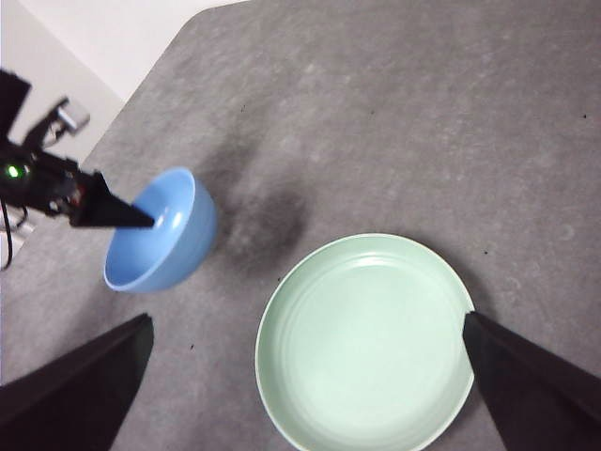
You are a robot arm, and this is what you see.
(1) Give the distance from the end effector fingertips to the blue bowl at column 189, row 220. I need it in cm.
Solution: About 27.0 cm.
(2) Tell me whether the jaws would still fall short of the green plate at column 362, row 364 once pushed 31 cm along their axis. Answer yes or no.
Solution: No.
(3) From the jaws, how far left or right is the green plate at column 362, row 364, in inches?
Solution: Right: 1.8 in.
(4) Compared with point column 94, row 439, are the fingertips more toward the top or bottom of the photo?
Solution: Top.
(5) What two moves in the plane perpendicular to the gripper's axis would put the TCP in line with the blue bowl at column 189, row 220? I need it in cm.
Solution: Left: 10.4 cm / down: 5.9 cm.
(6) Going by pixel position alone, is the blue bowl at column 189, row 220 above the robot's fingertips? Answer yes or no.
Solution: Yes.
